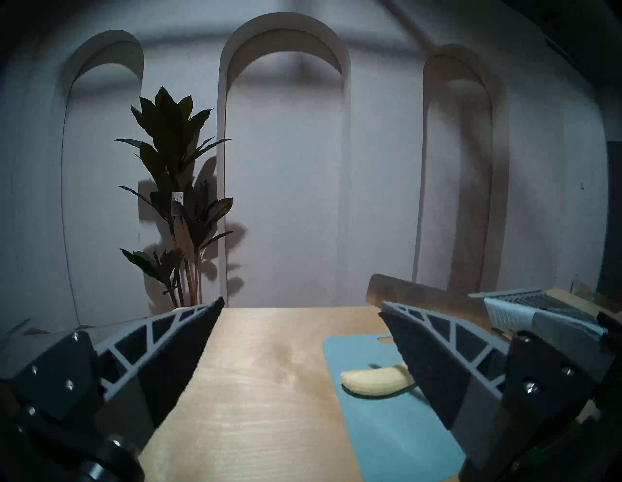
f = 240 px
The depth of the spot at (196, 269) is 139cm.
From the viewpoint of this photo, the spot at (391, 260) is 157cm away.
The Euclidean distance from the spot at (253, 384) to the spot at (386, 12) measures 209cm.
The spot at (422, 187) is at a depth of 171cm.
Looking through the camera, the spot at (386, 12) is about 131cm away.
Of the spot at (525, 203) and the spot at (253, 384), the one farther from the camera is the spot at (525, 203).
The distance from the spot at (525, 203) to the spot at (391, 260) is 125cm.
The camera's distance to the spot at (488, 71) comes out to 149cm.
